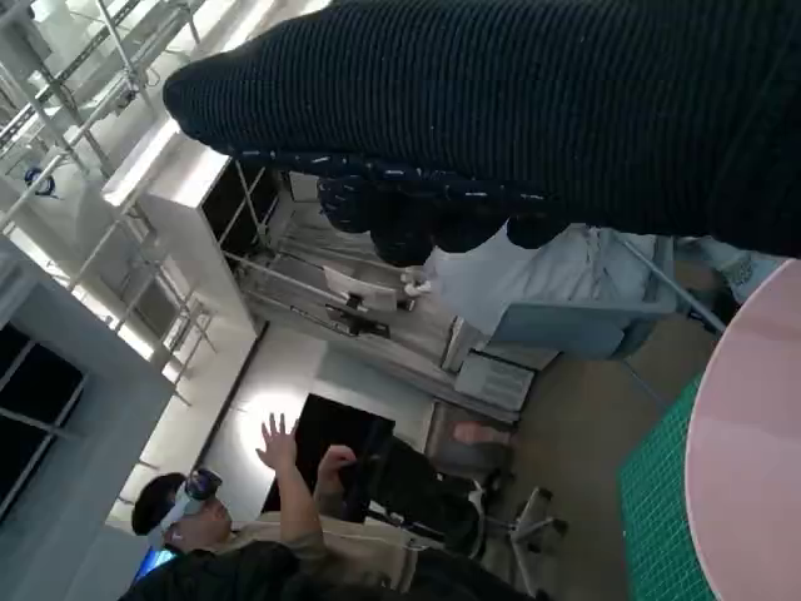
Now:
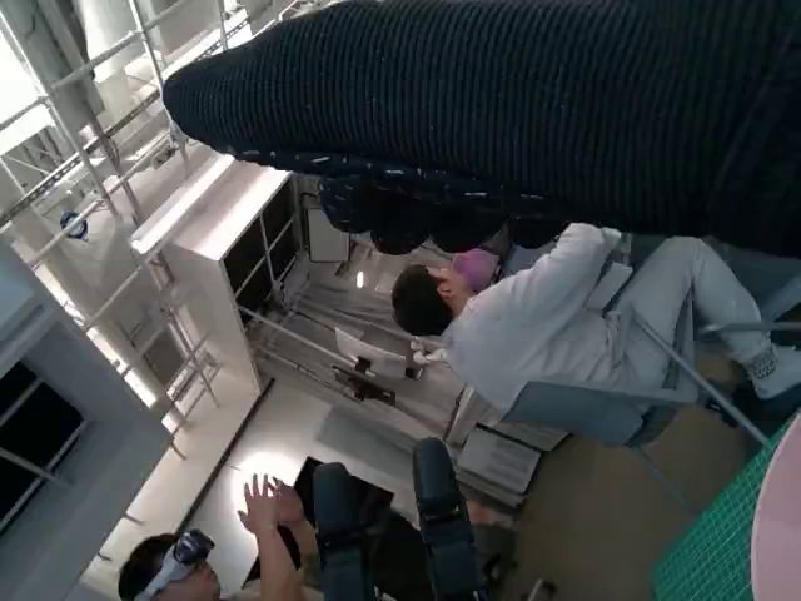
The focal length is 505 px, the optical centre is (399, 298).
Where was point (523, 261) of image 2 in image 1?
hidden
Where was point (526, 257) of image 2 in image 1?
hidden
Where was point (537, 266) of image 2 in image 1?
hidden
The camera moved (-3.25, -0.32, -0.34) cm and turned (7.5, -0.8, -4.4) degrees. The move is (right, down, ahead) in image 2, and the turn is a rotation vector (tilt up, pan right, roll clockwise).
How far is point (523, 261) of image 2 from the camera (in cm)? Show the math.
Same point in image 1: hidden, so can't triangulate
Estimated depth ≈ 165.9 cm
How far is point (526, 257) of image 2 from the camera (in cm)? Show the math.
Same point in image 1: hidden, so can't triangulate
Estimated depth ≈ 164.9 cm
